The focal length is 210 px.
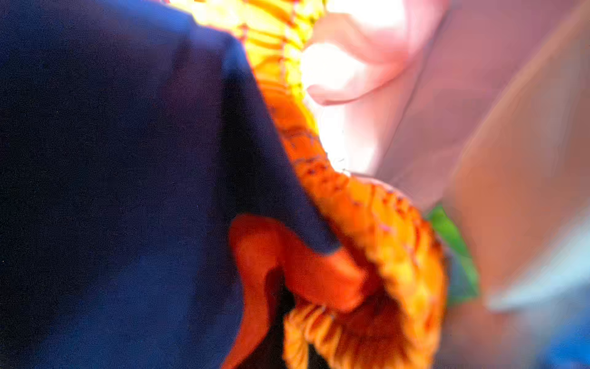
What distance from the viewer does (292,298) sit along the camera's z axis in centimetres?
7.7

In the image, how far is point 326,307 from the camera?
70 millimetres

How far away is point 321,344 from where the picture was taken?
0.06m

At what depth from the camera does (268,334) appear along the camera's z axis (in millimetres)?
74

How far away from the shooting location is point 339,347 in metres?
0.07

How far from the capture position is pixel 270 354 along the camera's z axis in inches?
2.36

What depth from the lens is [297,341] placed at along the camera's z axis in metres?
0.07
